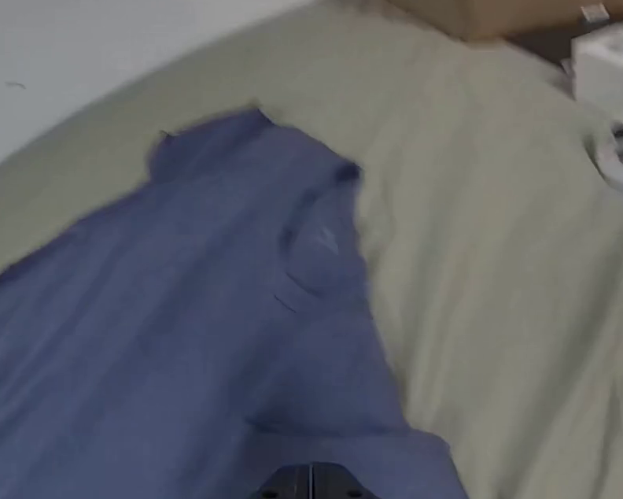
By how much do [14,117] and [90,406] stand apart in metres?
1.10

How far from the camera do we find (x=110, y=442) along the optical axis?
294 millimetres

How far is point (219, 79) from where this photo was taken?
788 millimetres

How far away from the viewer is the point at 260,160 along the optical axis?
489 millimetres

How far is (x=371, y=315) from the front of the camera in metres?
0.31

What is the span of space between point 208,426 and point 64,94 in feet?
3.68

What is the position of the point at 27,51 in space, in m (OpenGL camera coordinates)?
(-0.740, 0.536, -0.953)

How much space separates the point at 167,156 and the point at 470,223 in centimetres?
39.2

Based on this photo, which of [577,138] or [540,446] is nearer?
[540,446]

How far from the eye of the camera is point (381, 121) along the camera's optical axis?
48.8 cm

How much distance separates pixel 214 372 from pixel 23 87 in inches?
44.60

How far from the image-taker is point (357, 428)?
0.816 ft

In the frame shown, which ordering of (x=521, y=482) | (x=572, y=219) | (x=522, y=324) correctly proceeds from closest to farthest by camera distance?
(x=521, y=482)
(x=522, y=324)
(x=572, y=219)

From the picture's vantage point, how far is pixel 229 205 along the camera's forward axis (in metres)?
0.45

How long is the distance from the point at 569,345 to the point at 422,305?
10.4 centimetres

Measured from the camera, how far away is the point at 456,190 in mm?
372

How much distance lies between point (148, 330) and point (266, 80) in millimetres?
482

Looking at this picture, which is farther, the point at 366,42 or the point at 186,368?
the point at 366,42

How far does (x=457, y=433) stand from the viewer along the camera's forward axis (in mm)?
233

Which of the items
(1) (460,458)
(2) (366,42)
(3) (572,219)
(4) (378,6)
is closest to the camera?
(1) (460,458)

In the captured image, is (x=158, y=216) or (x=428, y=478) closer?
(x=428, y=478)

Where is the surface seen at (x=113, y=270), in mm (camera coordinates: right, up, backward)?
(-212, -20, -450)

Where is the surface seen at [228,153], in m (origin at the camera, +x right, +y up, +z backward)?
(-0.100, 0.117, -0.528)
